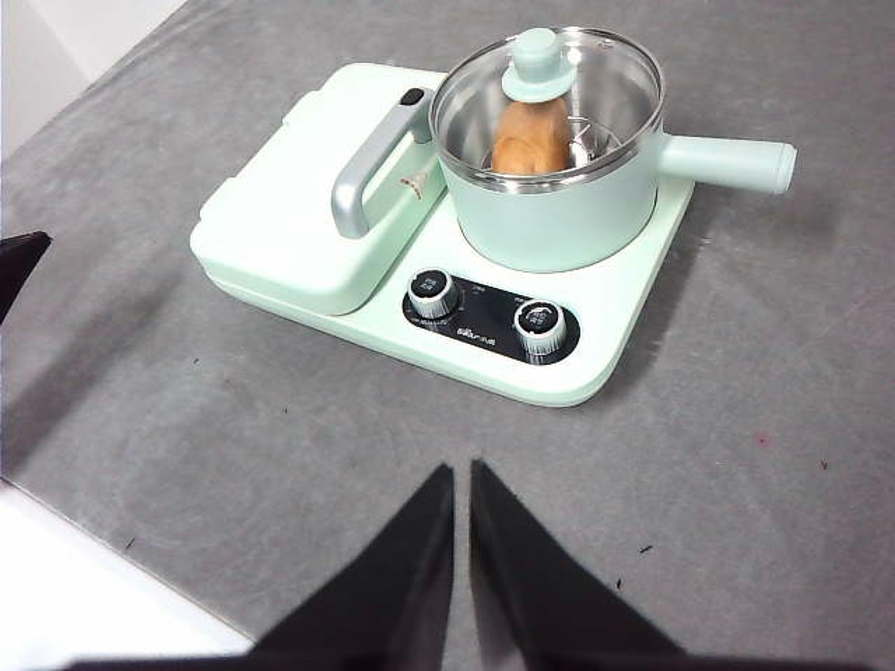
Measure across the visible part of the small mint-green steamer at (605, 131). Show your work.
Real size ≈ 15.1 cm
Edges: (567, 28), (642, 228)
Size in pixels = √((642 − 567)² + (228 − 28)²) = 214 px
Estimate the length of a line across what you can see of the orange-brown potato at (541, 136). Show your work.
Real size ≈ 5.1 cm
Edges: (495, 136), (569, 136)
Size in pixels = 569 − 495 = 74 px
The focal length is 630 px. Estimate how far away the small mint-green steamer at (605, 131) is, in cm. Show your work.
Depth = focal length × real size / size in pixels = 630 × 15.1 / 214 = 44.5 cm
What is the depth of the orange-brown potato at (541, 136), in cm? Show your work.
Depth = focal length × real size / size in pixels = 630 × 5.1 / 74 = 43.4 cm
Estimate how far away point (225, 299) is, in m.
0.59
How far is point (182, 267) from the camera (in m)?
0.62
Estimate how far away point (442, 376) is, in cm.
48.9
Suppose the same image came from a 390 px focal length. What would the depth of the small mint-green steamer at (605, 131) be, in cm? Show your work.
Depth = focal length × real size / size in pixels = 390 × 15.1 / 214 = 27.5 cm
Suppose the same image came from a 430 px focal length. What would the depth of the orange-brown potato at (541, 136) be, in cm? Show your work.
Depth = focal length × real size / size in pixels = 430 × 5.1 / 74 = 29.6 cm
